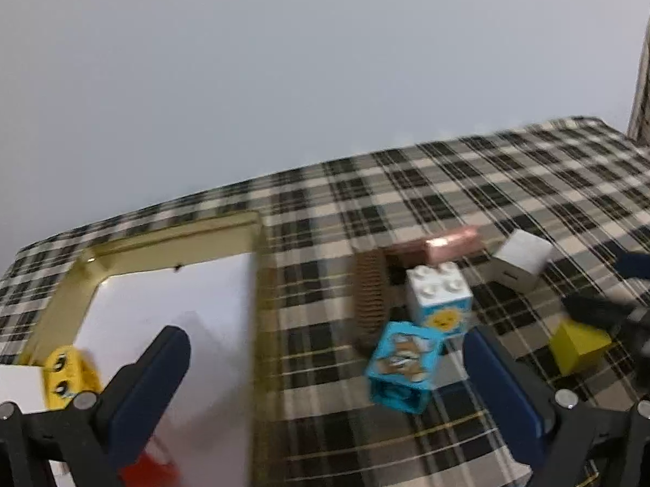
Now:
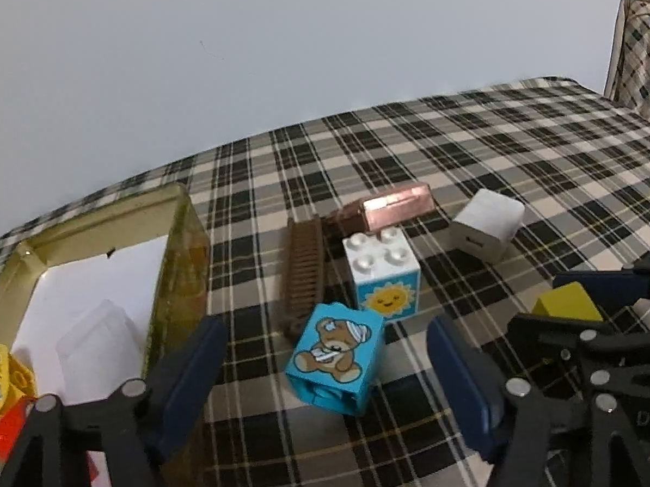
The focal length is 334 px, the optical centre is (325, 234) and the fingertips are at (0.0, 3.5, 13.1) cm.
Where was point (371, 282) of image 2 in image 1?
[433, 305]
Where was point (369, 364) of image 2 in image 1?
[432, 369]
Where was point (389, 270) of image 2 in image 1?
[448, 296]
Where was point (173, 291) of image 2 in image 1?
[261, 306]
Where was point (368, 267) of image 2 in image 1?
[431, 293]
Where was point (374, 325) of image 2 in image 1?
[436, 339]
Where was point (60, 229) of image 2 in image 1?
[128, 241]
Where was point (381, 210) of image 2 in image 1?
[442, 248]
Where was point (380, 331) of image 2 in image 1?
[439, 345]
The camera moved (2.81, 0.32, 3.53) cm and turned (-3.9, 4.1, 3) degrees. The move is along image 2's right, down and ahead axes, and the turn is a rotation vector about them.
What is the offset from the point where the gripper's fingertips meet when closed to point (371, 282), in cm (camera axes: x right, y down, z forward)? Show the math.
Match in image 1: (433, 305)
Lens distortion: too large to triangulate
Estimated depth ≈ 14.4 cm
Right of the camera = (x - centre x) * depth / focal length = (371 - 325) * 14.4 / 334 = 2.0 cm
Down from the camera = (y - centre y) * depth / focal length = (282 - 234) * 14.4 / 334 = 2.1 cm
From the fingertips = (right, down, depth) - fingertips = (2.0, 2.1, 14.4) - (0.0, 3.5, 13.1) = (2.0, -1.4, 1.3) cm
Between the fingers? no
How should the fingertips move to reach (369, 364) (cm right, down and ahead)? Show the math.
Match in image 1: (432, 369)
Lens distortion: too large to triangulate
Estimated depth ≈ 12.1 cm
Right of the camera ≈ 1.7 cm
Down from the camera ≈ 5.0 cm
From the fingertips = (right, down, depth) - fingertips = (1.7, 5.0, 12.1) - (0.0, 3.5, 13.1) = (1.7, 1.5, -1.0) cm
Between the fingers? maybe
